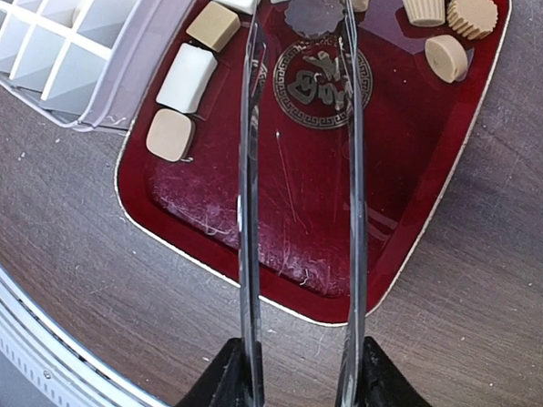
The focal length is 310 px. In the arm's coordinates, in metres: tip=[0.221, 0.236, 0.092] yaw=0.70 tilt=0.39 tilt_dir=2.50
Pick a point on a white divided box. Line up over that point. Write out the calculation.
White divided box: pixel (64, 17)
Where the gripper would land: (313, 276)
Gap right in the picture ~ -0.158 m
Gap up in the picture ~ 0.167 m
Picture right, in the arm's axes = (cos(yaw), sin(yaw)) = (cos(0.70), sin(0.70)) = (0.765, 0.644)
Picture up, in the arm's axes = (-sin(yaw), cos(yaw)) = (-0.644, 0.765)
Move = gap right * picture right + gap up * picture up = -0.158 * (0.765, 0.644) + 0.167 * (-0.644, 0.765) = (-0.228, 0.026) m
Target = tip + move = (0.221, 0.236) + (-0.228, 0.026) = (-0.007, 0.262) m
Distance to move = sqrt((-0.228)**2 + 0.026**2) = 0.229 m
Lined up to begin with (within 0.02 m)? 0.229 >= 0.02, so no
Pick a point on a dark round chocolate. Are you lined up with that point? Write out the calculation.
Dark round chocolate: pixel (314, 15)
Where the gripper would land: (313, 276)
Gap right in the picture ~ 0.004 m
Gap up in the picture ~ 0.139 m
Picture right, in the arm's axes = (cos(yaw), sin(yaw)) = (cos(0.70), sin(0.70)) = (0.765, 0.644)
Picture up, in the arm's axes = (-sin(yaw), cos(yaw)) = (-0.644, 0.765)
Move = gap right * picture right + gap up * picture up = 0.004 * (0.765, 0.644) + 0.139 * (-0.644, 0.765) = (-0.086, 0.109) m
Target = tip + move = (0.221, 0.236) + (-0.086, 0.109) = (0.135, 0.345) m
Distance to move = sqrt((-0.086)**2 + 0.109**2) = 0.139 m
Lined up (within 0.02 m)? 0.139 >= 0.02, so no
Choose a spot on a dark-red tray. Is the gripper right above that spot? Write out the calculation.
Dark-red tray: pixel (420, 117)
Where the gripper would land: (313, 276)
Gap right in the picture ~ 0.061 m
Gap up in the picture ~ 0.088 m
Picture right, in the arm's axes = (cos(yaw), sin(yaw)) = (cos(0.70), sin(0.70)) = (0.765, 0.644)
Picture up, in the arm's axes = (-sin(yaw), cos(yaw)) = (-0.644, 0.765)
Move = gap right * picture right + gap up * picture up = 0.061 * (0.765, 0.644) + 0.088 * (-0.644, 0.765) = (-0.010, 0.107) m
Target = tip + move = (0.221, 0.236) + (-0.010, 0.107) = (0.211, 0.343) m
Distance to move = sqrt((-0.010)**2 + 0.107**2) = 0.107 m
Lined up (within 0.02 m)? 0.107 >= 0.02, so no
